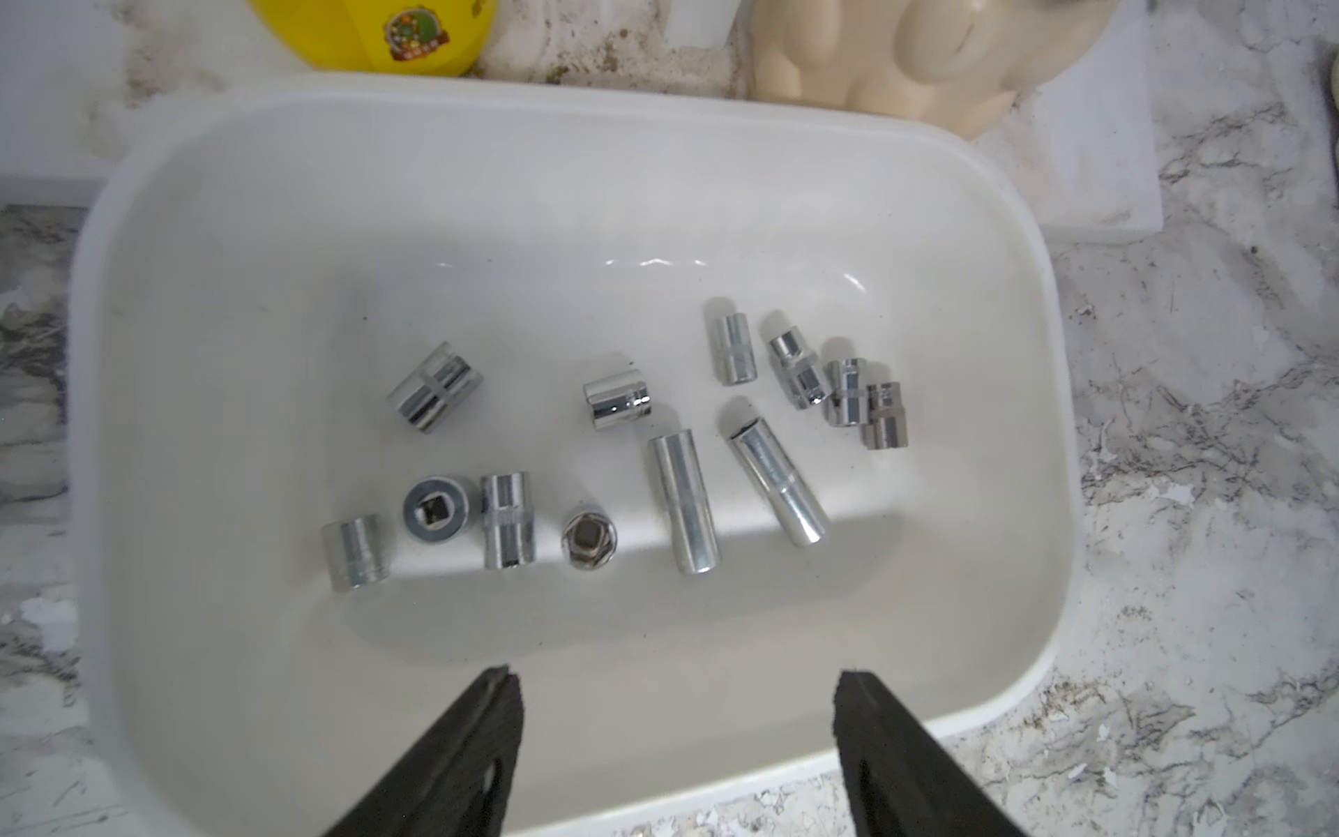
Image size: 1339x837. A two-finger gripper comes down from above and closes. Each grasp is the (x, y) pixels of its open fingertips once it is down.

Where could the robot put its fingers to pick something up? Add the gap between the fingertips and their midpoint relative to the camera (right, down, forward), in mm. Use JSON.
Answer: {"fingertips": [[474, 601], [476, 440]], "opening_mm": 51, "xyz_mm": [-68, 30, 160]}

